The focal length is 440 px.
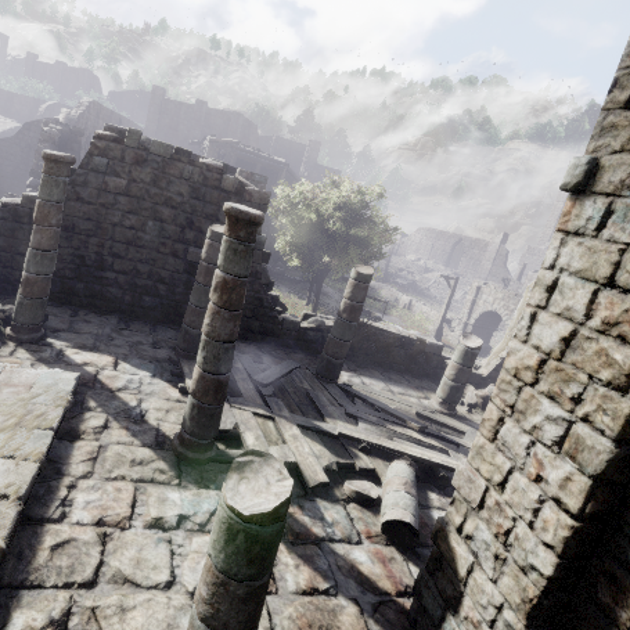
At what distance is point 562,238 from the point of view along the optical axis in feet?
13.9

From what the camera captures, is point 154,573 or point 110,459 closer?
point 154,573

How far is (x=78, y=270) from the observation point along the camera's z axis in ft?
37.0

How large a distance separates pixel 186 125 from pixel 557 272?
5198cm

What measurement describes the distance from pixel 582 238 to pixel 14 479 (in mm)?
6419

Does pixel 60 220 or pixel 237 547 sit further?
pixel 60 220

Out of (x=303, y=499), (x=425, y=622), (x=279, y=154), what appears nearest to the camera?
(x=425, y=622)

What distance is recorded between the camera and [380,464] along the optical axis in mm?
8396

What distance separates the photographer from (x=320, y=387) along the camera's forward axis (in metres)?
11.1

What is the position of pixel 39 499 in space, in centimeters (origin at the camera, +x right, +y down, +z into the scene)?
(-337, 223, 527)

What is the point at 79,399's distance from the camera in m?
7.49

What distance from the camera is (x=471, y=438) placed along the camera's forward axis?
11094mm

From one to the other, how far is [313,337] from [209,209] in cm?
503

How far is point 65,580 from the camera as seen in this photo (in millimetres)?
4483

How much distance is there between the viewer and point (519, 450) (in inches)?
172

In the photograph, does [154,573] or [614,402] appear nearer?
[614,402]

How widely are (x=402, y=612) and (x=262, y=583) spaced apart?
2.90m

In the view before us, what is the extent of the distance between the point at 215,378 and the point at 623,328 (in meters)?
4.99

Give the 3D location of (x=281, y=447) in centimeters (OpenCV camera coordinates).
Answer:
(-60, 226, 773)

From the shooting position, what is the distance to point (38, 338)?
29.5ft

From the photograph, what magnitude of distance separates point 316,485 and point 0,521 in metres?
4.32

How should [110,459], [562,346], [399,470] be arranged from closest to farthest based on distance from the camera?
1. [562,346]
2. [110,459]
3. [399,470]

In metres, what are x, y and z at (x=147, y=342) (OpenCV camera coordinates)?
(-4.18, 0.67, 10.71)
